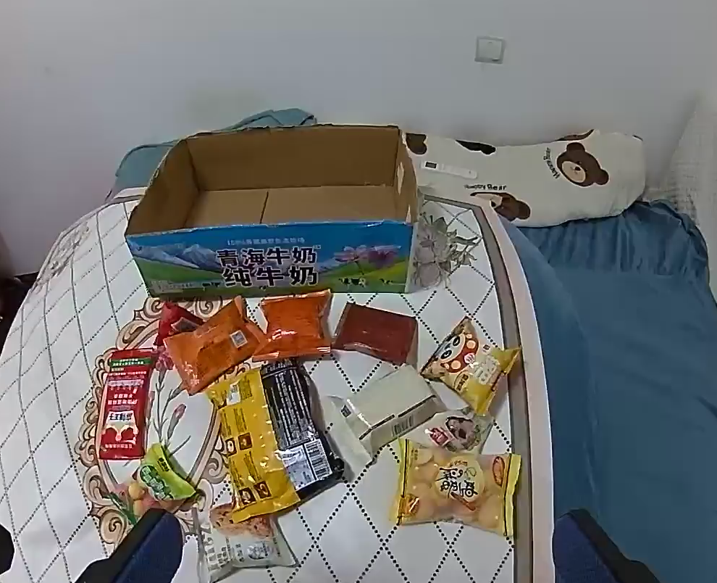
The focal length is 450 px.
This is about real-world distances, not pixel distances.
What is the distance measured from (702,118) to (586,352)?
1.090 m

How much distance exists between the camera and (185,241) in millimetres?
478

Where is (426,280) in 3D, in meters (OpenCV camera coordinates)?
(0.085, -0.014, 0.567)

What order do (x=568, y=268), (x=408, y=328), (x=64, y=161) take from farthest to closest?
(x=64, y=161), (x=568, y=268), (x=408, y=328)

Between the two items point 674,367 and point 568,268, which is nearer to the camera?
point 674,367

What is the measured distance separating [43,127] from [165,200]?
1.235 metres

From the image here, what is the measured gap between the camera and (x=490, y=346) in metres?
0.448

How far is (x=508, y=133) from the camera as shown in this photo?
1279mm

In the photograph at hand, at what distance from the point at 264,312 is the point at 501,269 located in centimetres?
30.9

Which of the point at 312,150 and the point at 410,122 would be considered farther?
the point at 410,122

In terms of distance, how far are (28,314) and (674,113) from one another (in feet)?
5.601

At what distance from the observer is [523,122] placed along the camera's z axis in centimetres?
124.5

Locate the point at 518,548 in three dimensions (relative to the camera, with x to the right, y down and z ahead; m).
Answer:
(0.163, 0.251, 0.375)

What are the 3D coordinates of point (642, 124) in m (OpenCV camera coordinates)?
(0.874, -0.580, 1.150)

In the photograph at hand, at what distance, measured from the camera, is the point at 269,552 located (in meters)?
0.365

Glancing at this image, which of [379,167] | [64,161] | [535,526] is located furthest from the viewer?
[64,161]

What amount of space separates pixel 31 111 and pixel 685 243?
215.4cm

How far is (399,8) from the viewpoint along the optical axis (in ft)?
3.427

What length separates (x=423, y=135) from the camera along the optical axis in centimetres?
129.2

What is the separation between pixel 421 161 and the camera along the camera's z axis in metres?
1.254

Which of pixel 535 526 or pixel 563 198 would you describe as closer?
pixel 535 526

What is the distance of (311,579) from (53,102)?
165.2 cm

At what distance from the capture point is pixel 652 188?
1.263m
